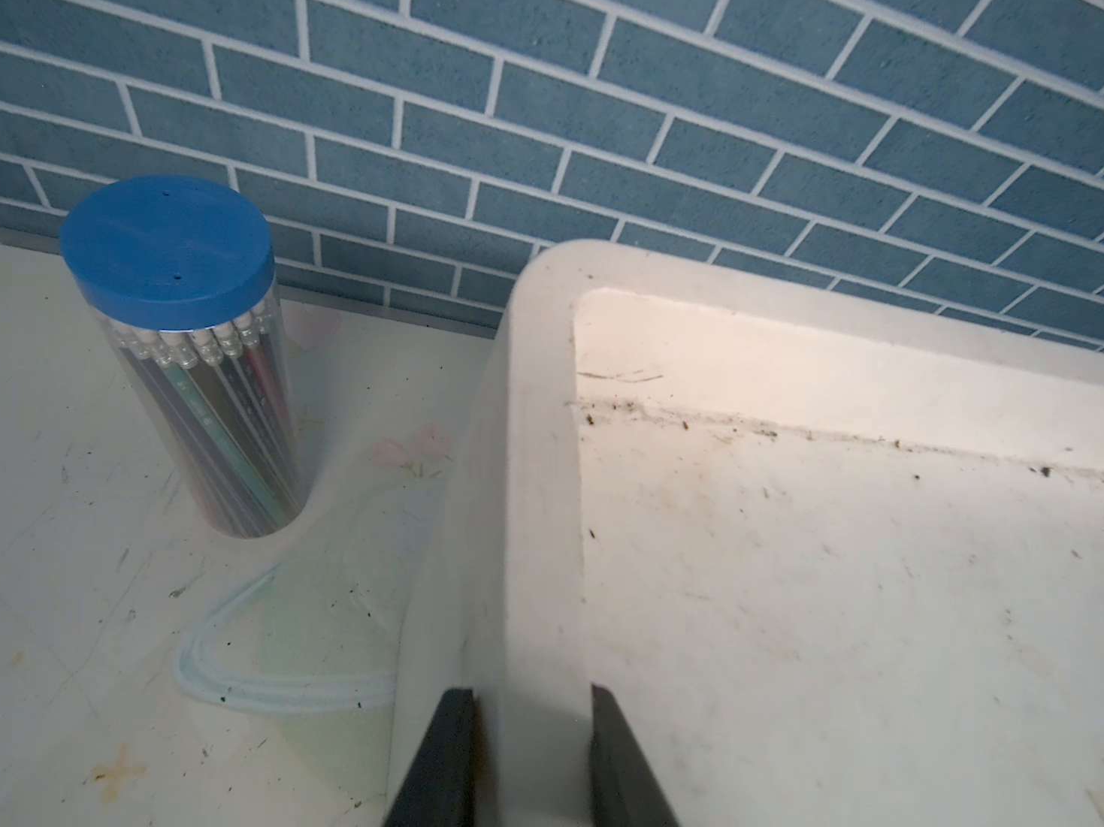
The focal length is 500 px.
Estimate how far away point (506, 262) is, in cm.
44.8
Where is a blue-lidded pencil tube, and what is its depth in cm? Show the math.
Location: (162, 239)
Endpoints: (135, 388), (279, 311)
Span in the image = √((279 − 135)² + (388 − 311)²) = 163 px
Actual span ≈ 6.8 cm
Distance = focal length × actual span ÷ span in the image = 500 × 6.8 ÷ 163 = 20.9 cm
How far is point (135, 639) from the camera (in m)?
0.287
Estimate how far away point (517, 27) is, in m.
0.312
